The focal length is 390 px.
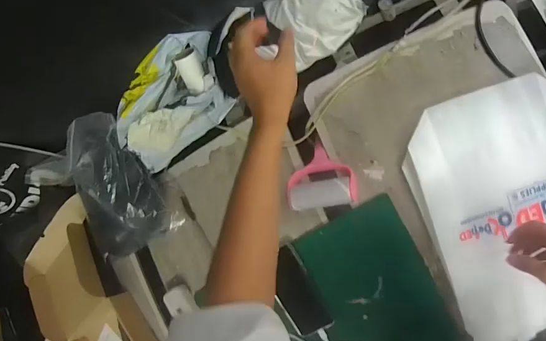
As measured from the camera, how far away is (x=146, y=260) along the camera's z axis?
809 mm

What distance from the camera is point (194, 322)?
36.9 cm

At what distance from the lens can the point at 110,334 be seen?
0.847 m

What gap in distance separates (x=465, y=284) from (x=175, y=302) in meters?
0.552

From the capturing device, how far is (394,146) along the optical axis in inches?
23.92

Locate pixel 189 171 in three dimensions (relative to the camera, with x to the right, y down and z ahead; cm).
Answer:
(-17.0, 0.1, 76.1)

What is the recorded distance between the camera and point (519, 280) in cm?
50.6

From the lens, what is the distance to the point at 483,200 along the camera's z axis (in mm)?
534

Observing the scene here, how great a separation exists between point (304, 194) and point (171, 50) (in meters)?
0.343

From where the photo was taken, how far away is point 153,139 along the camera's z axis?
68.4 cm

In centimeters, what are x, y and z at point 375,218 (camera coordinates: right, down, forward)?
(17.1, 8.1, 62.6)

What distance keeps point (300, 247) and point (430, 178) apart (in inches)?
9.98

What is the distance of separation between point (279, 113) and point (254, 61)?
0.071m

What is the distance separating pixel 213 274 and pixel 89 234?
56.1 cm

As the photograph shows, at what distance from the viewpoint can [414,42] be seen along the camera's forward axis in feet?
1.928

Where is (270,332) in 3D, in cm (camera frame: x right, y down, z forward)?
(-0.8, 15.3, 34.7)

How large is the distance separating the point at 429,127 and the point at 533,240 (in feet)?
0.807

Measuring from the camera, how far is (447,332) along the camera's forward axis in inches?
22.09
